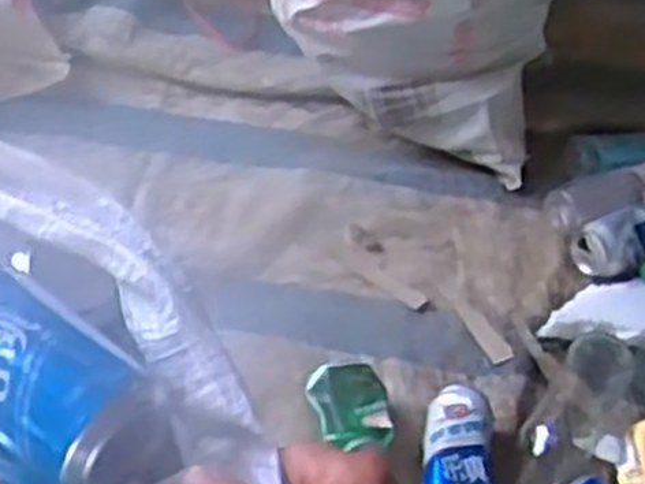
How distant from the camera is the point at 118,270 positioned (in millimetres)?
510

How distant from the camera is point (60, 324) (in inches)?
18.74

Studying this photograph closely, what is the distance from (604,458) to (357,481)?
2.432ft

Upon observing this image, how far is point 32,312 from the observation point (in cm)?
48.1

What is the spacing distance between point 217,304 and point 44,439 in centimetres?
74.9

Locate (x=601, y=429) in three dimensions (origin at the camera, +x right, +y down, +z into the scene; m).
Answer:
(0.280, 0.189, 1.112)

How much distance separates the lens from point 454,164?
145.1 centimetres

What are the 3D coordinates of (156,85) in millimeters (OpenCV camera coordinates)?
(-234, -220, 1467)

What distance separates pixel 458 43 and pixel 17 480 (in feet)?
3.222

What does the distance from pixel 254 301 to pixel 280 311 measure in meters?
0.033

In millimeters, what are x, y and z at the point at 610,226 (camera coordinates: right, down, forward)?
(343, -20, 1310)

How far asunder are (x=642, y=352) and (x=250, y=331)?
0.440 m

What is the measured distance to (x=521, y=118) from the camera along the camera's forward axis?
1.449 metres

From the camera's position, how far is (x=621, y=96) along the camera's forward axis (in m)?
1.558

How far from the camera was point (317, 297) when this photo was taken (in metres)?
1.201

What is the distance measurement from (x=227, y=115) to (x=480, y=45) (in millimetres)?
364

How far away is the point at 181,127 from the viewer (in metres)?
1.440

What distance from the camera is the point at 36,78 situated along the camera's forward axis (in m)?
1.381
